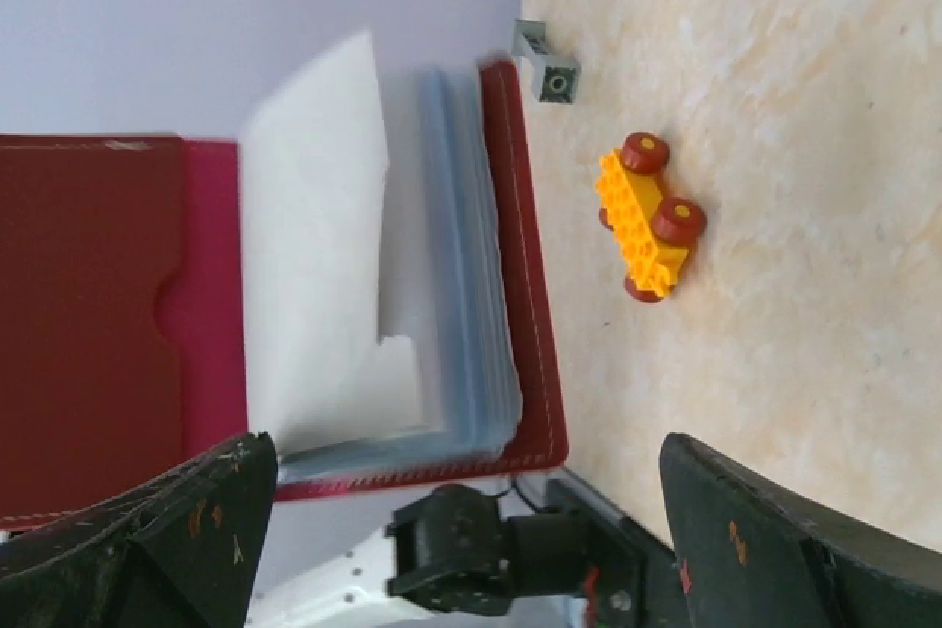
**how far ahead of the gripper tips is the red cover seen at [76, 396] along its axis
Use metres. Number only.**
0.021

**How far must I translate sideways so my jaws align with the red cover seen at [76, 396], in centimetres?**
10.1 to the left

